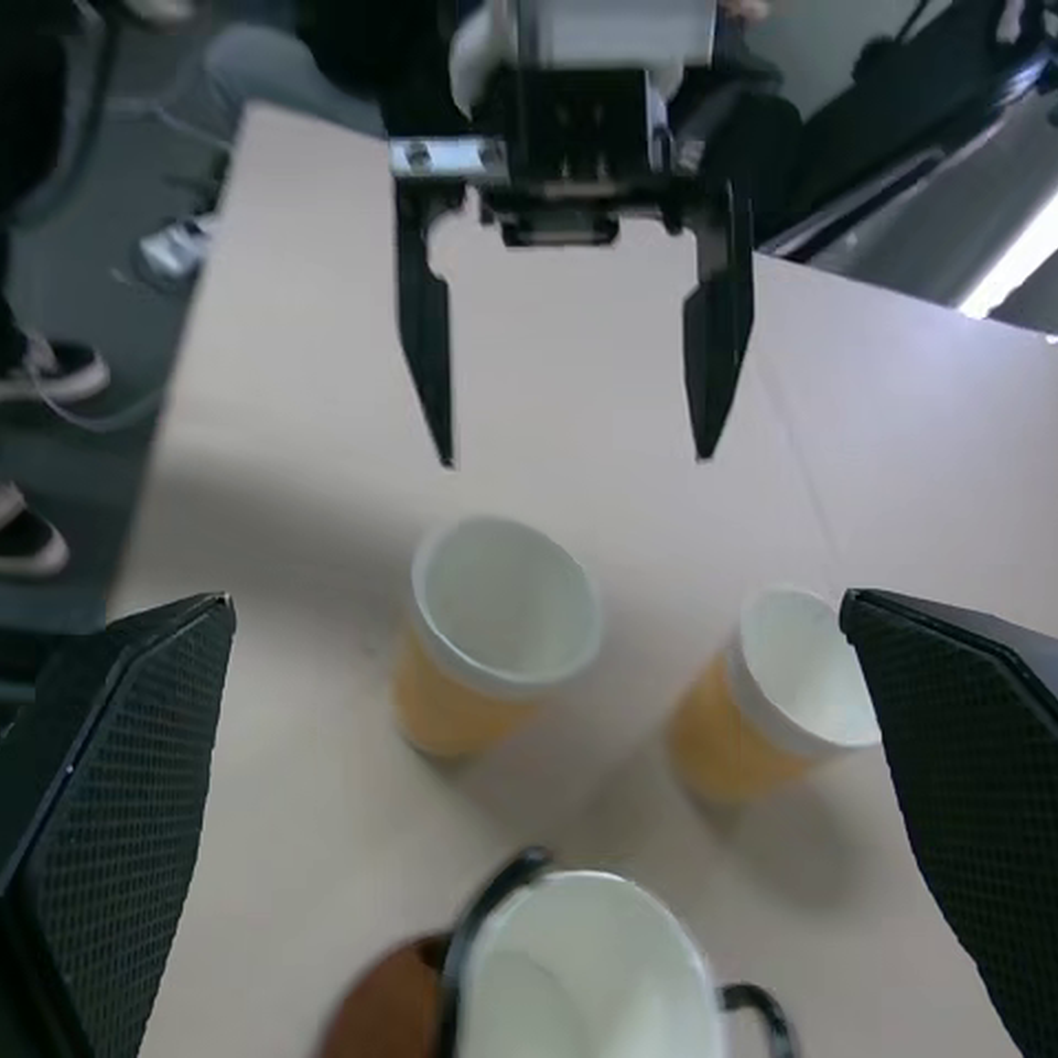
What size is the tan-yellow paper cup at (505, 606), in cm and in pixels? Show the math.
True span ~ 9.3 cm
Edges: (483, 748), (519, 523)
Span in the image = sqrt((519 - 483)**2 + (748 - 523)**2) = 228 px
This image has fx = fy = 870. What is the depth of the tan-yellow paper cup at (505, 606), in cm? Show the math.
Distance = focal length * true span / span in the image = 870 * 9.3 / 228 = 35.5 cm
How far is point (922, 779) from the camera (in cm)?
8.6
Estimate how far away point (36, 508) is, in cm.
120.4
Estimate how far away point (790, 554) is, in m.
0.52
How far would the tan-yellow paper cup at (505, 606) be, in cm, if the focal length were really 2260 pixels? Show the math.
Distance = focal length * true span / span in the image = 2260 * 9.3 / 228 = 92.2 cm
